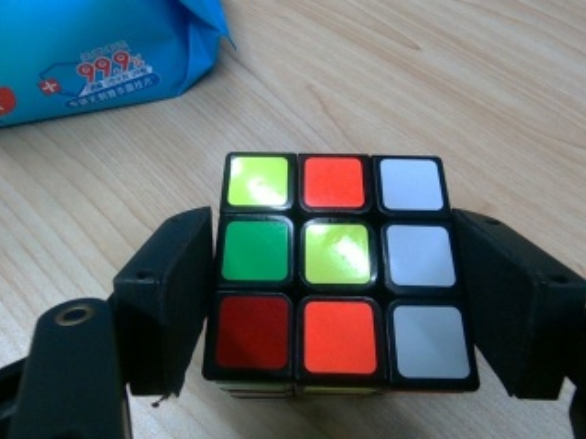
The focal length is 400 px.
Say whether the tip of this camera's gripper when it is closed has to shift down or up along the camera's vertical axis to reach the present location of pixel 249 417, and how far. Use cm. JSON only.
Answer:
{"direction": "down", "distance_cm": 5.6}

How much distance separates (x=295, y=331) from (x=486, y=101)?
0.164 metres

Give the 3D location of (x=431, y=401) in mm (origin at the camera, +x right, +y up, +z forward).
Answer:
(44, -58, 127)

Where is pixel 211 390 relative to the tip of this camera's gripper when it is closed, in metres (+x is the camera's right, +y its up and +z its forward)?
(-0.034, -0.049, 0.016)

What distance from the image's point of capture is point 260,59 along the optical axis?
0.197 m

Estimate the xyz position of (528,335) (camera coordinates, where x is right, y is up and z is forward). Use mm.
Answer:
(37, -18, 63)

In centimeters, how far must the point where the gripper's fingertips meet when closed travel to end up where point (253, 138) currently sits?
8.0

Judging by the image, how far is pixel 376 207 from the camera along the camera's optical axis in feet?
0.280

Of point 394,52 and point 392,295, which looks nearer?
point 392,295

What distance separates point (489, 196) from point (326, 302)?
0.386 feet

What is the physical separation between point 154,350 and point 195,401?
0.245ft

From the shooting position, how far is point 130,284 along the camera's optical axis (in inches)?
2.36

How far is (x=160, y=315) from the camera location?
0.061 m

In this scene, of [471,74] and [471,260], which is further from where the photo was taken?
[471,74]

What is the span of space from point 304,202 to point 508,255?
40 mm

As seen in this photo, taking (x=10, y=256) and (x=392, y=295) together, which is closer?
(x=392, y=295)

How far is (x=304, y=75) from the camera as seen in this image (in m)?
0.193

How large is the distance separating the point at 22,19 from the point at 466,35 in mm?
199

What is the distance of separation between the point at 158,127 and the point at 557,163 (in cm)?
17.5

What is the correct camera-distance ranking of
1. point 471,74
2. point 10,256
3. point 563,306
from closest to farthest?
point 563,306 → point 10,256 → point 471,74

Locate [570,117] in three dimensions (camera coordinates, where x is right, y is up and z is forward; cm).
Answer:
(12.8, 4.7, 18.3)

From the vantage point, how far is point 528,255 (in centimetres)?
6.9

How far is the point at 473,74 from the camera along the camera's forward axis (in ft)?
0.640

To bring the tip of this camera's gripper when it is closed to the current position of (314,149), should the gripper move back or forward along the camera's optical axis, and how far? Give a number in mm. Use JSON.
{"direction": "forward", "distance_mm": 61}

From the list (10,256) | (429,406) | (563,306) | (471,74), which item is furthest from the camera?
(471,74)

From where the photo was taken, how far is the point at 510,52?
202 mm

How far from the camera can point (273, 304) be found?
0.249 ft
